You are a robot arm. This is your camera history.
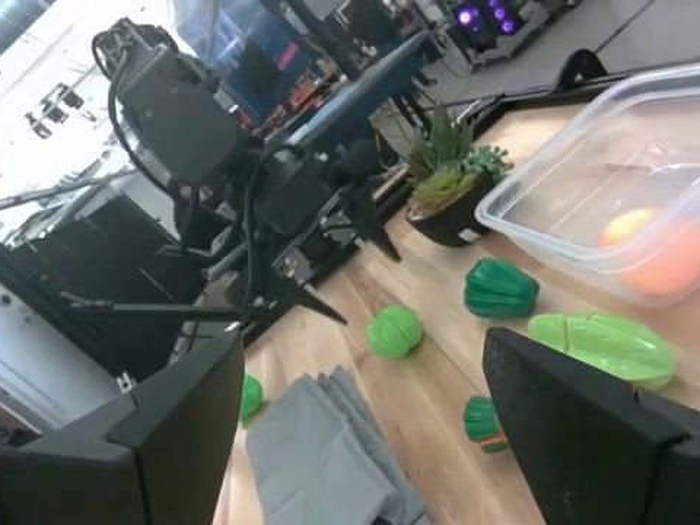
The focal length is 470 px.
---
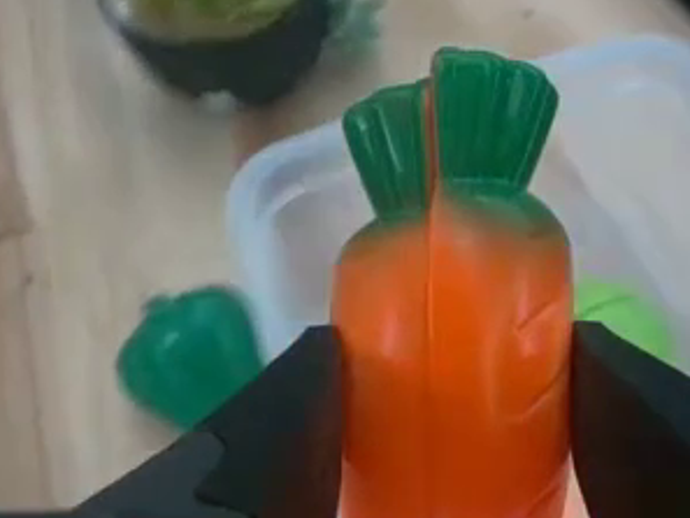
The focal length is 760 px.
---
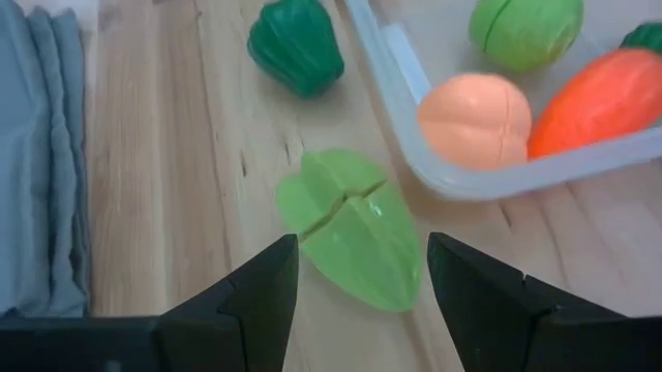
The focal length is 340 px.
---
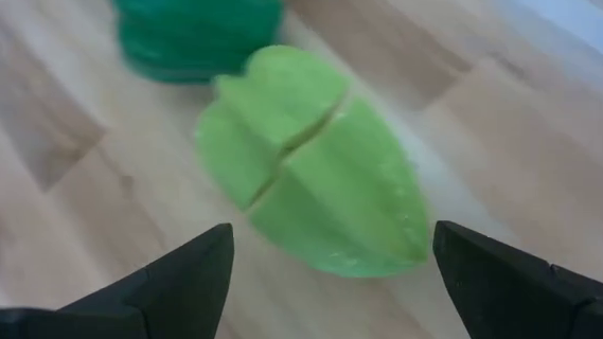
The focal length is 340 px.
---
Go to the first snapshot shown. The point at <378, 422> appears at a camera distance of 39.5 centimetres.
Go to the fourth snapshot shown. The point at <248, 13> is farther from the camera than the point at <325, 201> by 2.9 centimetres.
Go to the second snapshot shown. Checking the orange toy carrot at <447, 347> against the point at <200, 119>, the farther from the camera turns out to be the point at <200, 119>.
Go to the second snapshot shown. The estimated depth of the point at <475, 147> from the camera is 10.4 centimetres.
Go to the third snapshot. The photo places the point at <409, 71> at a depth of 20.6 centimetres.
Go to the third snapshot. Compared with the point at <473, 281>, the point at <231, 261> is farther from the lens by 9.7 centimetres.
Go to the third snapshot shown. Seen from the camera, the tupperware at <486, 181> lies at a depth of 10.4 centimetres.
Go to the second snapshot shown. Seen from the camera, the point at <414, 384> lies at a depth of 9.4 centimetres.
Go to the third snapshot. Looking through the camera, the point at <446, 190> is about 10.8 centimetres away.
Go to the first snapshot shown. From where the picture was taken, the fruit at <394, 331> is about 42.5 centimetres away.
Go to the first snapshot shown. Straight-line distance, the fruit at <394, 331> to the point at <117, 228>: 500.6 centimetres.
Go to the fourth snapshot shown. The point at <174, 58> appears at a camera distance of 11.7 centimetres.
